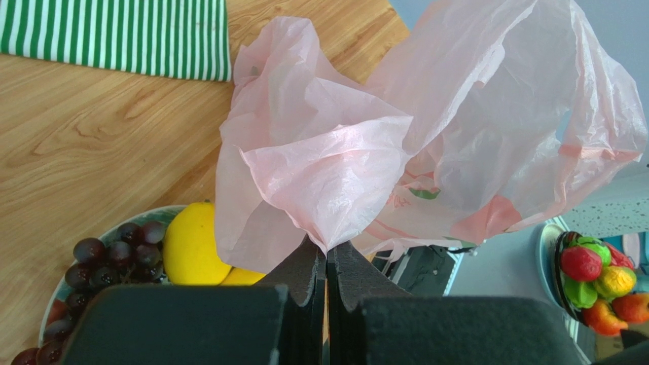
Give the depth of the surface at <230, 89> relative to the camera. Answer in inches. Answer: approx. 16.7 in
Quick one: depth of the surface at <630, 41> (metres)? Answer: approx. 0.550 m
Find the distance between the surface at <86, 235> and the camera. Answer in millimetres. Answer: approx. 309 mm
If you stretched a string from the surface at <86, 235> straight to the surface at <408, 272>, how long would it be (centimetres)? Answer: approx. 43.5 cm
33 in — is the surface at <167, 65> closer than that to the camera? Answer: yes
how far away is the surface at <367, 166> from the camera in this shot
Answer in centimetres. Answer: approx. 12.8 cm
